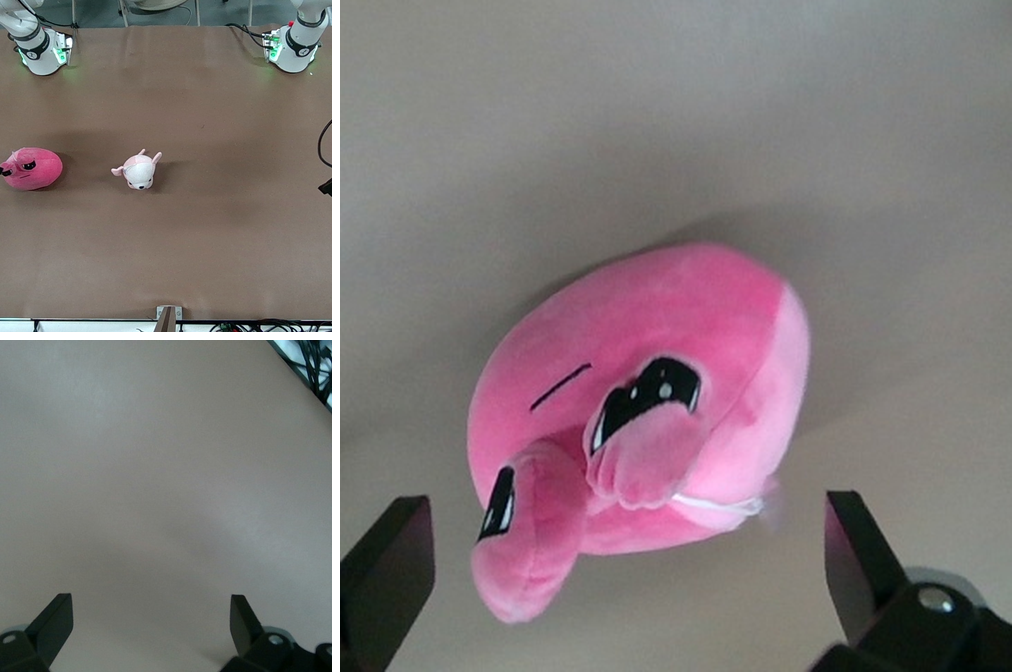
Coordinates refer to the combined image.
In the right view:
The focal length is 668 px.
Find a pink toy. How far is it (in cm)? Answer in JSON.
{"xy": [634, 415], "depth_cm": 22.4}
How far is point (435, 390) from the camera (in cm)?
42.7
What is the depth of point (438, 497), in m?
0.449
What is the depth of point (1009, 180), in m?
0.381
